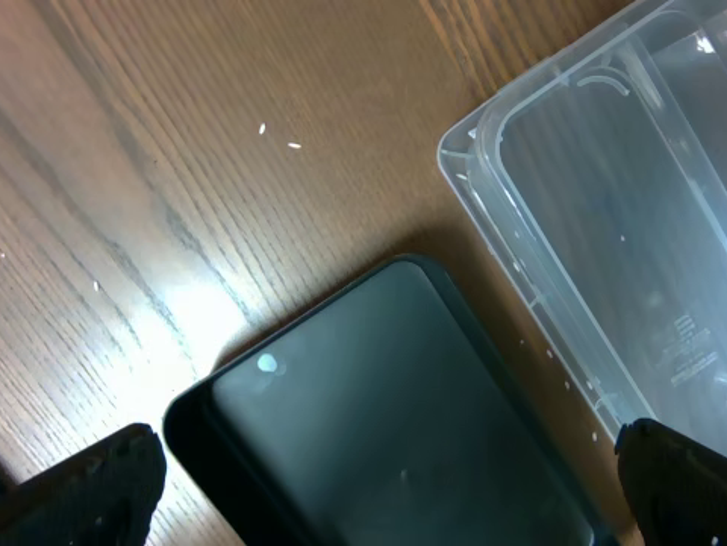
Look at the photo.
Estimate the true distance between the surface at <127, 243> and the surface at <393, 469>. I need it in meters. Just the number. 0.226
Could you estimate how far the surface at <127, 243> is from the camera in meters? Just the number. 0.310
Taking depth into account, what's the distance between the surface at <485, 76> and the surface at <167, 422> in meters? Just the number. 0.297
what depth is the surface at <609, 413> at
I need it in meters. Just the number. 0.325
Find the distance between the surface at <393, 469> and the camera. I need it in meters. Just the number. 0.332
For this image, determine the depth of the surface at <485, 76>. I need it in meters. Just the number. 0.294
